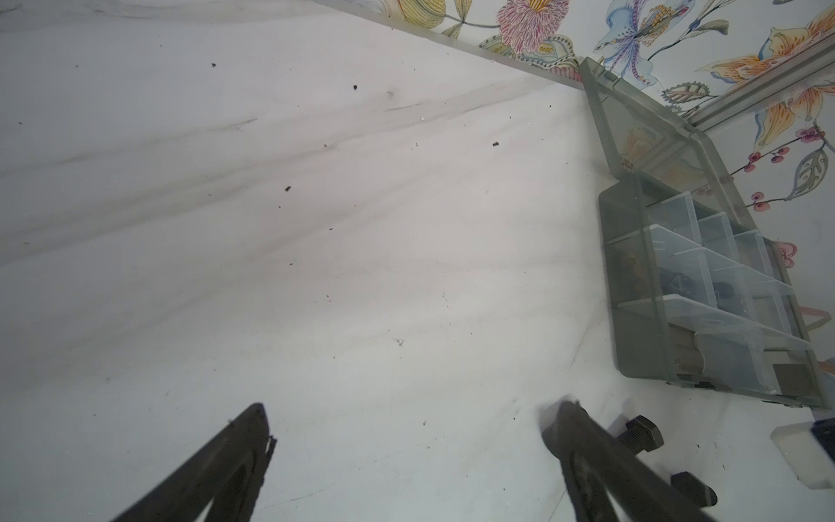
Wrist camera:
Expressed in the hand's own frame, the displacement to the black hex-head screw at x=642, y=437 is 19.0 centimetres right, 15.0 centimetres down and 9.0 centimetres forward.
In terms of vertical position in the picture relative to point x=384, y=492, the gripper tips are further up.
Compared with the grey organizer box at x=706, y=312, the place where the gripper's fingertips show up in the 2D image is lower.
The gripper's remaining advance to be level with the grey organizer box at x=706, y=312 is 16.1 centimetres.
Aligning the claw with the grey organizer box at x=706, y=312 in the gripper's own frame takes 27.8 centimetres right and 8.4 centimetres down.
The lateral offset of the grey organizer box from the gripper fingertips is 27.8 centimetres right.
